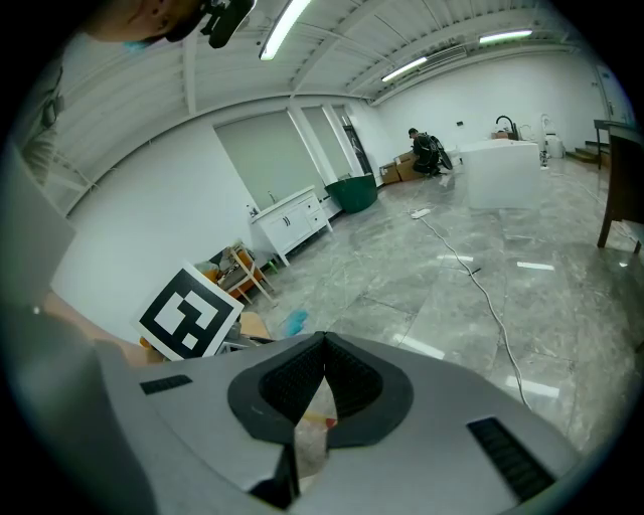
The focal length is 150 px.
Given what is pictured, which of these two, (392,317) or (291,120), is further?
(291,120)

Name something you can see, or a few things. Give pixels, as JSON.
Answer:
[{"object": "crinkled wrapper", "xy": [314, 427]}]

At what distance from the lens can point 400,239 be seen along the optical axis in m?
1.318

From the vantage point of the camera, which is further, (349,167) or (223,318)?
(349,167)

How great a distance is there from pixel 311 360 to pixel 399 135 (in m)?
5.526

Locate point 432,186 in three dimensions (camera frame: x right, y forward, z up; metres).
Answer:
(1.824, 2.142, 1.248)

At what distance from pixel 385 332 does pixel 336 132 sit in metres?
4.150

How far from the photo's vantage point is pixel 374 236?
5.260 ft

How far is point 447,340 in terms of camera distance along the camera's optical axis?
500 millimetres

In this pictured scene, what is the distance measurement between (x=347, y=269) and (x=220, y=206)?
6.529 ft

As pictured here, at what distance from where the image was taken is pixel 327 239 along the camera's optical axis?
2.229 metres

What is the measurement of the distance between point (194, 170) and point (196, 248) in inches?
44.88

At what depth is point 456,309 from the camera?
582 millimetres

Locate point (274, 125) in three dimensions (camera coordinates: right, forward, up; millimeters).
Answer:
(-977, 2230, 2538)

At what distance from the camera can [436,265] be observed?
0.870m

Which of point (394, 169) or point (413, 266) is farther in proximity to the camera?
point (394, 169)

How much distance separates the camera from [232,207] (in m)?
1.979

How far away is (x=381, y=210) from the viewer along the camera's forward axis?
2.208 metres
